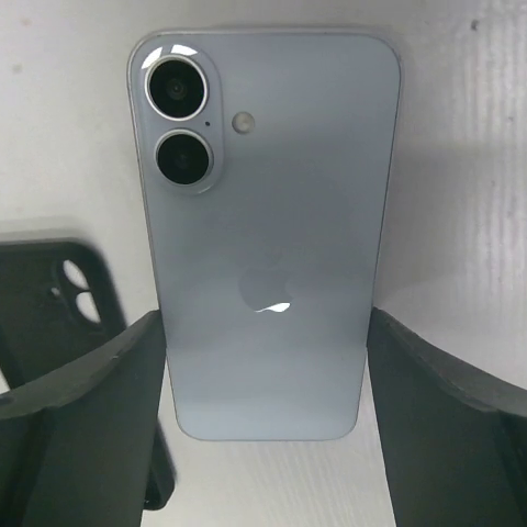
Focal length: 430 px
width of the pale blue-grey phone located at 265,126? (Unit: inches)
2.7 in
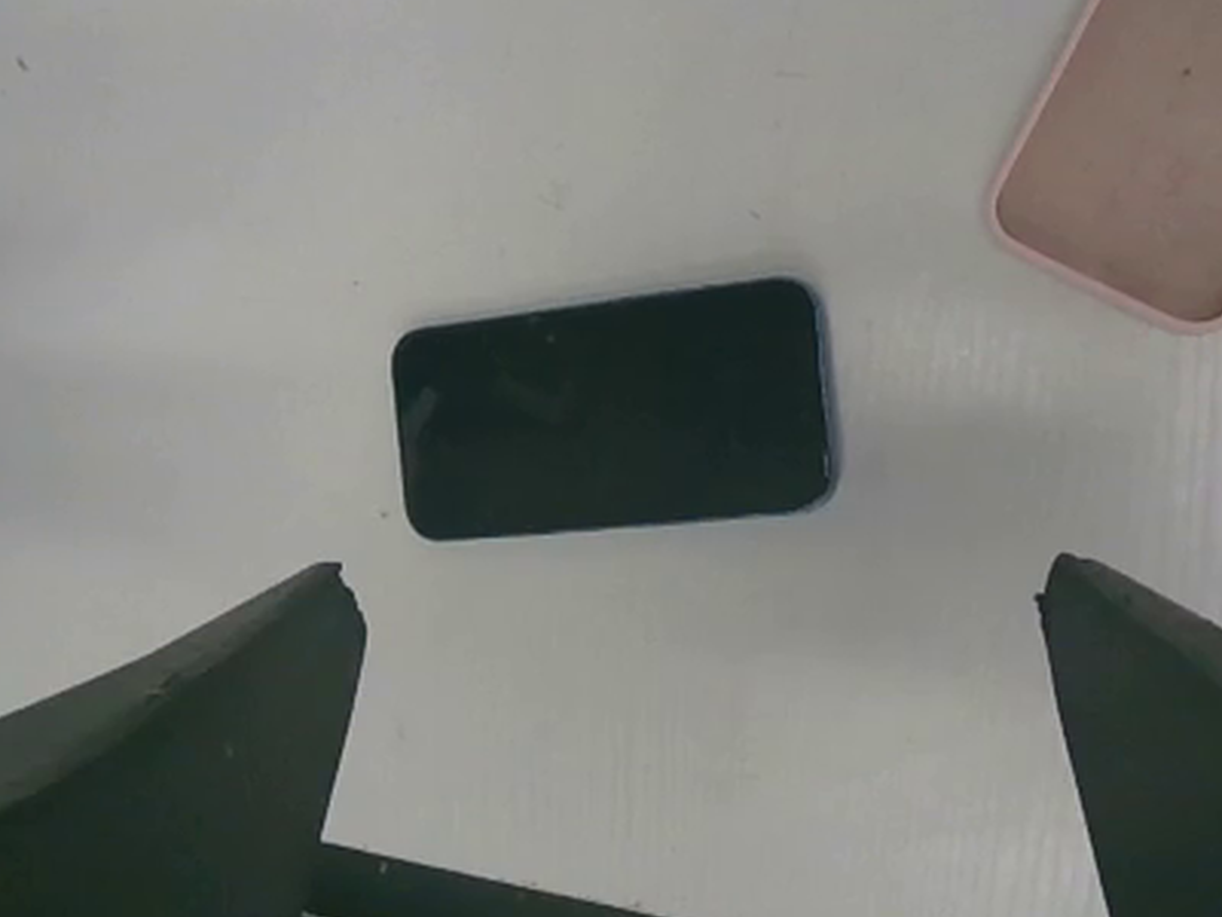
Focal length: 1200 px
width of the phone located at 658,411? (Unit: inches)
2.7 in
